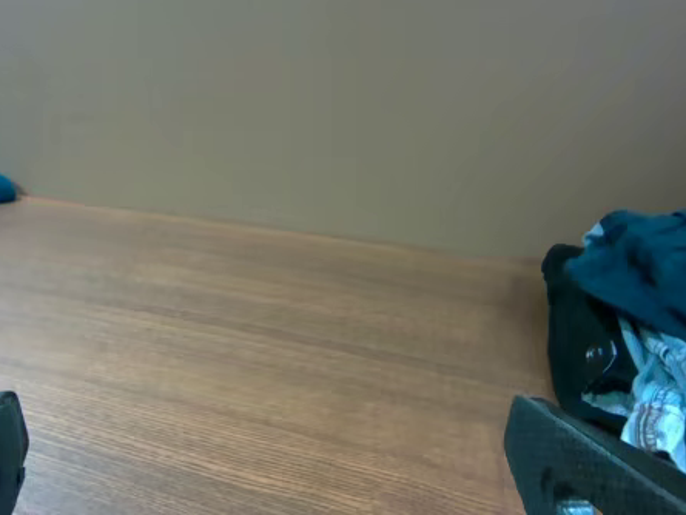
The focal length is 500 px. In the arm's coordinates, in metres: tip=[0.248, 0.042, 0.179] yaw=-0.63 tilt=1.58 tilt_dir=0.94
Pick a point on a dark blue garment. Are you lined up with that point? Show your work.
Dark blue garment: at (677, 267)
Where the gripper would land if lowered straight down: below the image
Offset right in the image ≈ 0.272 m
Offset up in the image ≈ 0.227 m
Image right, in the arm's axes = (cos(yaw), sin(yaw)) = (cos(-0.63), sin(-0.63)) = (0.808, -0.589)
Image up, in the arm's axes = (-sin(yaw), cos(yaw)) = (0.589, 0.808)
Move = offset right × image right + offset up × image up = 0.272 × (0.808, -0.589) + 0.227 × (0.589, 0.808) = (0.353, 0.023) m
Target = tip + move = (0.248, 0.042) + (0.353, 0.023) = (0.601, 0.065) m
Distance to move = √(0.353² + 0.023²) = 0.354 m
Lined up (within 0.02 m)? 0.354 ≥ 0.02, so no
